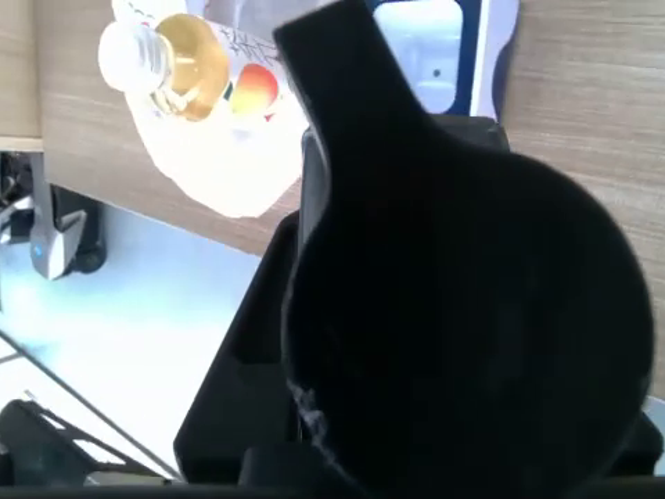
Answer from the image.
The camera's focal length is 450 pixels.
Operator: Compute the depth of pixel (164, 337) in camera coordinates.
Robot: Roughly 1708 mm.
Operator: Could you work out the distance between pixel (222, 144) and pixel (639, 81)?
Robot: Roughly 298 mm.
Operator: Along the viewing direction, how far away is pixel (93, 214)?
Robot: Roughly 1720 mm.
